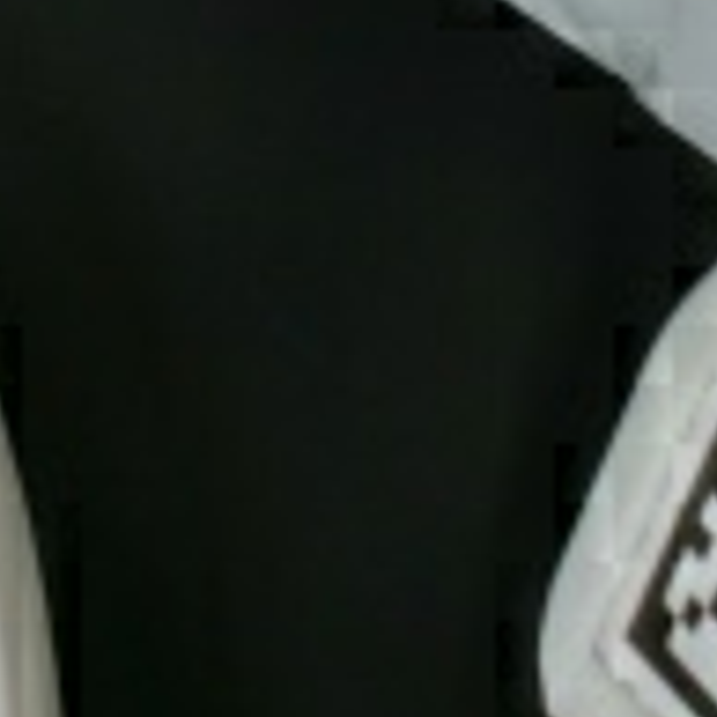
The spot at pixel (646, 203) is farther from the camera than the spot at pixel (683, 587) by 2.9 centimetres.
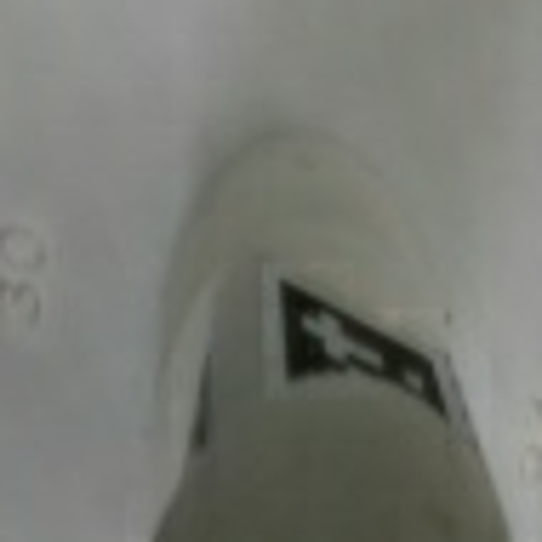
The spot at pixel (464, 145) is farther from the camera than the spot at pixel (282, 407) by 5.2 centimetres.
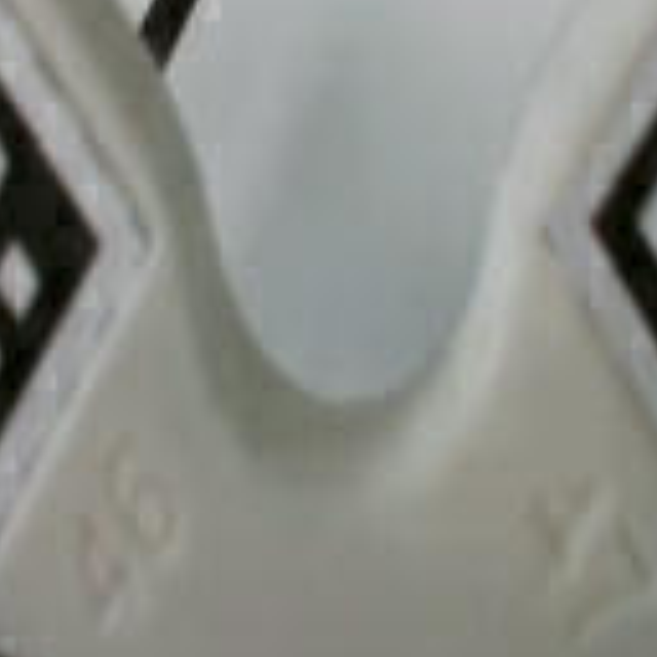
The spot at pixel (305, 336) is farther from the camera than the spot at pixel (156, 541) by 5.2 centimetres.
